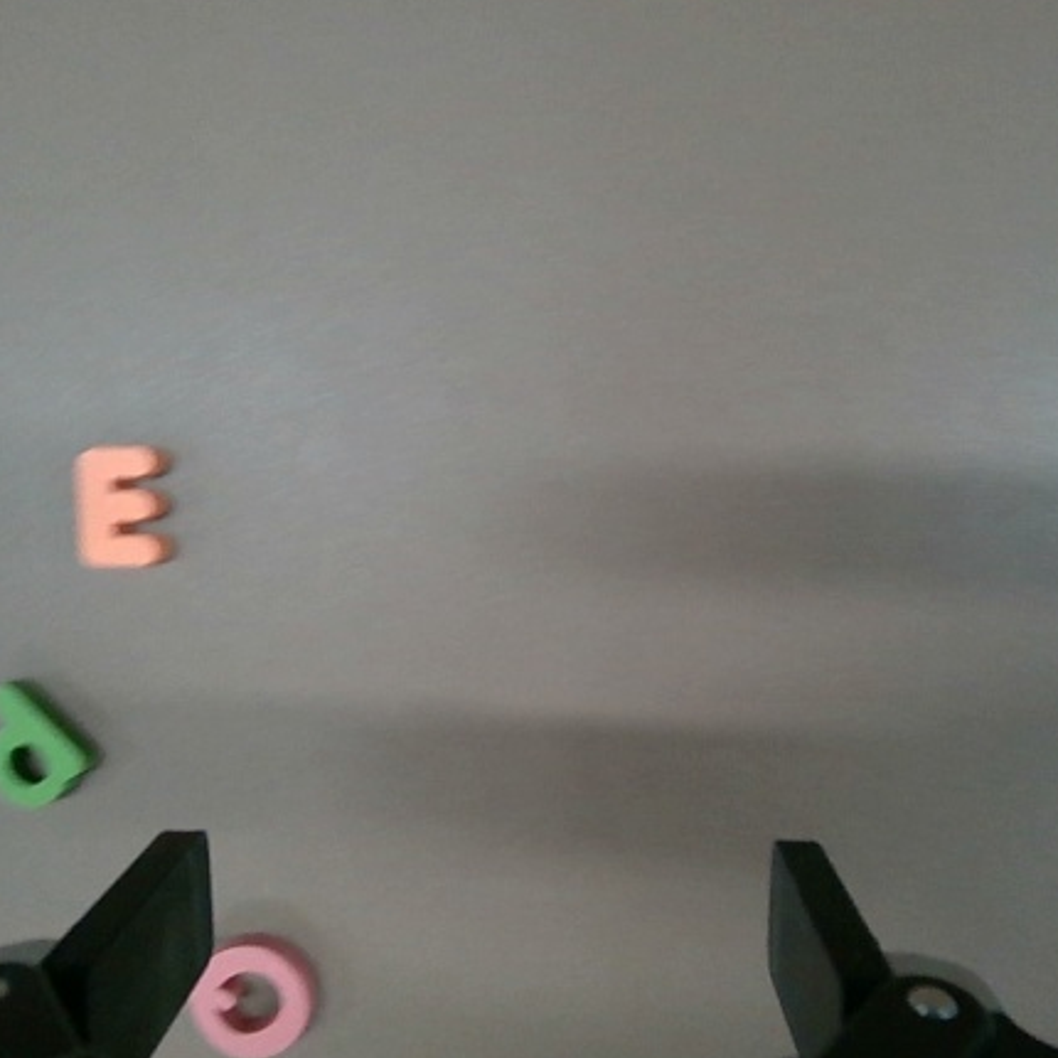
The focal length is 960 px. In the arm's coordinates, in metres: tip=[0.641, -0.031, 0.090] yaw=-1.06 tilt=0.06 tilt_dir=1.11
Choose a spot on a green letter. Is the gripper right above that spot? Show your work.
Green letter: at (35, 749)
Where the gripper would land: (526, 739)
Offset right in the image ~ -0.138 m
Offset up in the image ~ -0.001 m
Image right, in the arm's axes = (cos(yaw), sin(yaw)) = (cos(-1.06), sin(-1.06)) = (0.489, -0.872)
Image up, in the arm's axes = (-sin(yaw), cos(yaw)) = (0.872, 0.489)
Move = offset right * image right + offset up * image up = -0.138 * (0.489, -0.872) + (-0.001) * (0.872, 0.489) = (-0.068, 0.120) m
Goal = tip + move = (0.641, -0.031) + (-0.068, 0.120) = (0.573, 0.089) m
Distance to move = sqrt((-0.068)**2 + 0.120**2) = 0.138 m
Lined up (within 0.02 m)? 0.138 >= 0.02, so no
